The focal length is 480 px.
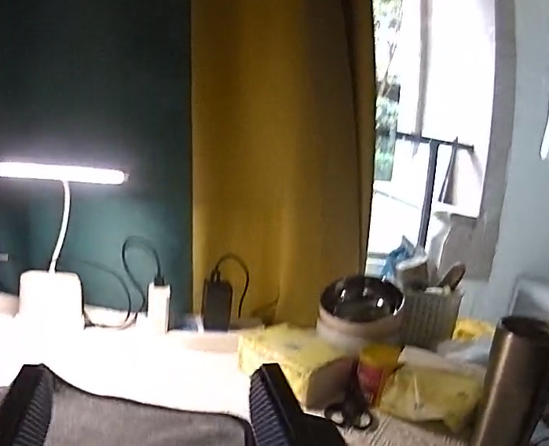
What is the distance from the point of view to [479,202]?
7.745 feet

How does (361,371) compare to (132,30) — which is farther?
(132,30)

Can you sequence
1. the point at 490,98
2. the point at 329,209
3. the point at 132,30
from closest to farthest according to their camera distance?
the point at 132,30 → the point at 329,209 → the point at 490,98

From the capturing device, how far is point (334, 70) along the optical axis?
653 millimetres

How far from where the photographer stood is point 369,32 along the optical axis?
64.2 cm

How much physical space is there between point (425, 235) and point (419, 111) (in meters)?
0.656

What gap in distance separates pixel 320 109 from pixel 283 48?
0.098 m

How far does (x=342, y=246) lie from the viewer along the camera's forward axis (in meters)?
0.724

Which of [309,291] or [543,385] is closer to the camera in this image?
[543,385]

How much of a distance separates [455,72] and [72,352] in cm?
241.3

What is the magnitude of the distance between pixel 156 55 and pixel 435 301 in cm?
52.4

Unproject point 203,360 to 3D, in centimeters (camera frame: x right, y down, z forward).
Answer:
(-9.2, 18.7, 63.4)

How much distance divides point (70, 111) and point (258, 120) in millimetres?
272

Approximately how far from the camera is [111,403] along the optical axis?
474 mm

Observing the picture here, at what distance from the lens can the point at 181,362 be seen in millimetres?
616

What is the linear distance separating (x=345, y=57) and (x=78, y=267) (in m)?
0.502

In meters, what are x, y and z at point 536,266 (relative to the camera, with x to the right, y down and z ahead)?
(1.486, 0.214, 2.407)

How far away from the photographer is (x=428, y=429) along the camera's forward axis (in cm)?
51.6

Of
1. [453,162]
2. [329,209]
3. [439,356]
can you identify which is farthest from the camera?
[453,162]

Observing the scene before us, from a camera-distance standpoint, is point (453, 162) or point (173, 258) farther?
point (453, 162)

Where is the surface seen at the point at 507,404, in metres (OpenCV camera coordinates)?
(0.251, 0.176, 0.433)

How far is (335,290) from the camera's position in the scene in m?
0.681

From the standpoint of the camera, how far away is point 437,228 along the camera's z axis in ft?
8.247
